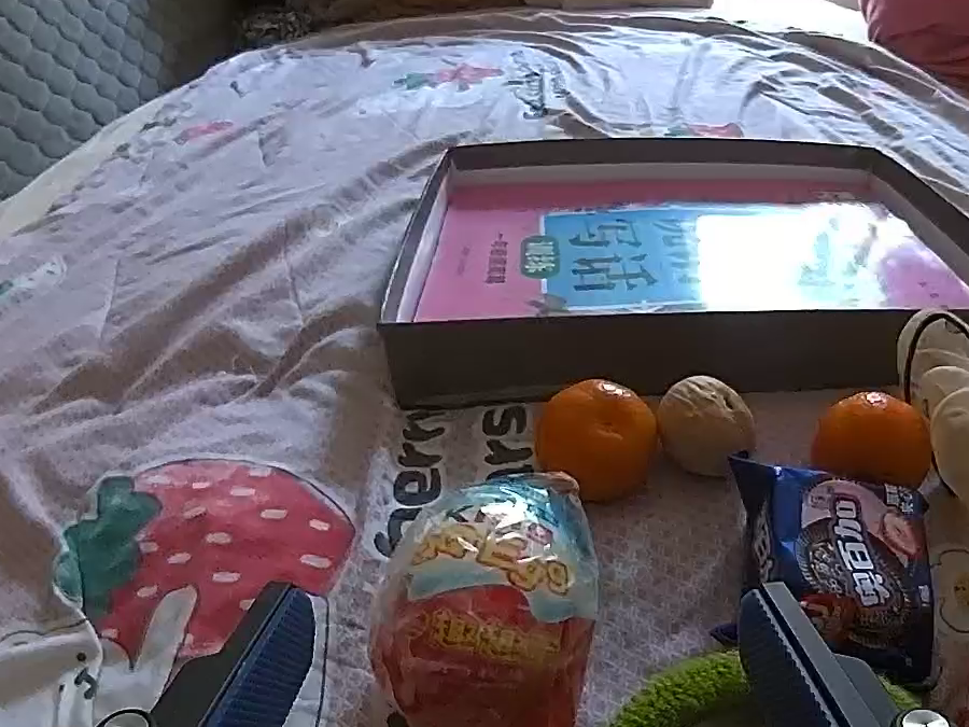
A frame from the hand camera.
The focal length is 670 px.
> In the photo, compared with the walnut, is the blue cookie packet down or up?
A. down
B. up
A
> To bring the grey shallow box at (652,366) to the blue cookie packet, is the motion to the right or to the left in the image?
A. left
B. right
B
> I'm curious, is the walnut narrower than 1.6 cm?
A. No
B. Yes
A
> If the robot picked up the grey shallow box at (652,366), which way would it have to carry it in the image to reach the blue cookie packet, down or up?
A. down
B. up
A
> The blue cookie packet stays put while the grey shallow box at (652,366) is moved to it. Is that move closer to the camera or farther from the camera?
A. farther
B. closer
B
